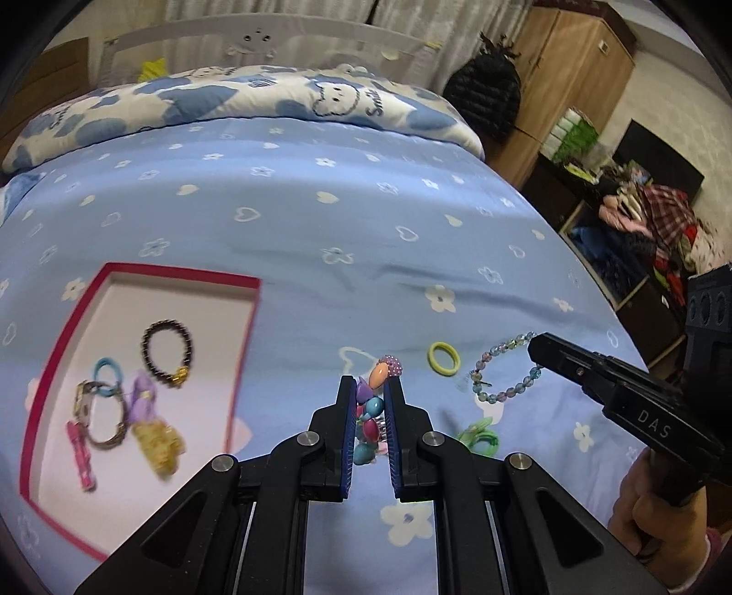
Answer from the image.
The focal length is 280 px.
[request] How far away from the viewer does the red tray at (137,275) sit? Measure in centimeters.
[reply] 23.8 centimeters
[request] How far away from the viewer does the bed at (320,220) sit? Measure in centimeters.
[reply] 39.4 centimeters
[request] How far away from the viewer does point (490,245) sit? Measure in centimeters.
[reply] 49.0 centimeters
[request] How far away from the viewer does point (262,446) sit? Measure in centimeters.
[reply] 19.0 centimeters
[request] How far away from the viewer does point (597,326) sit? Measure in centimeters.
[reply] 41.3 centimeters
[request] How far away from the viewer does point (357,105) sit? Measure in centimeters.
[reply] 76.5 centimeters
